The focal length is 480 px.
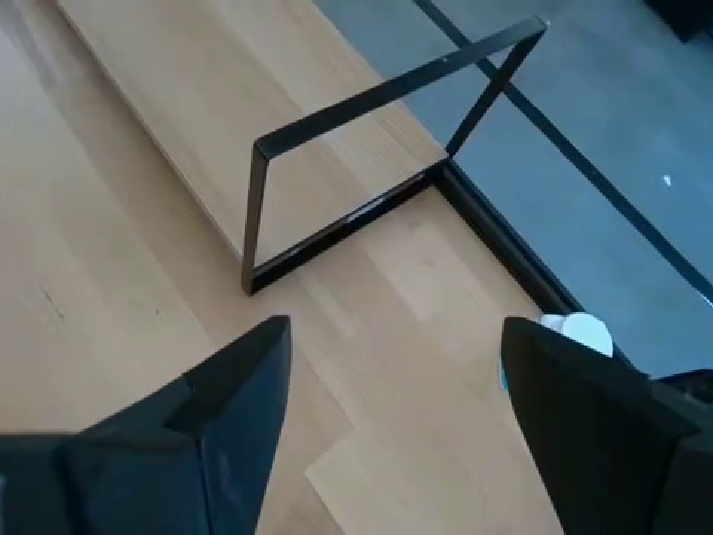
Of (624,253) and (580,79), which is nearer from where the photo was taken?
(624,253)

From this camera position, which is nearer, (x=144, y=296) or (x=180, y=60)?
(x=144, y=296)

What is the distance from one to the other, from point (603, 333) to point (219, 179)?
0.288 m

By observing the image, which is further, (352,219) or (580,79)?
(580,79)

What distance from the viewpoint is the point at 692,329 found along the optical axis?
1561 mm

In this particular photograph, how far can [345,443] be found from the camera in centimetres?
33.7

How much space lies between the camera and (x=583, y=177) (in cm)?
170.8

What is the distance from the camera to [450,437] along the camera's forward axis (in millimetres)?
358

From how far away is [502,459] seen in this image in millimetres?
362

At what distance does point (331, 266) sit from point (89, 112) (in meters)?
0.240

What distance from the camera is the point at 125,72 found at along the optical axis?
1.191ft

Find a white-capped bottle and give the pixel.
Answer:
[575,330]

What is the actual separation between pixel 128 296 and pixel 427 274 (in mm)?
234

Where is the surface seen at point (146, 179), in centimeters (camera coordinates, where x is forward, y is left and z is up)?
(38.0, 16.9, 7.1)

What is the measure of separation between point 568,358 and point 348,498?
0.280 metres

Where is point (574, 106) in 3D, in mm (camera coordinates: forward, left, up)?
(1859, -838, 622)

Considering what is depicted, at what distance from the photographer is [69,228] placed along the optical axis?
34.7 cm

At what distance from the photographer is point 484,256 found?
431mm
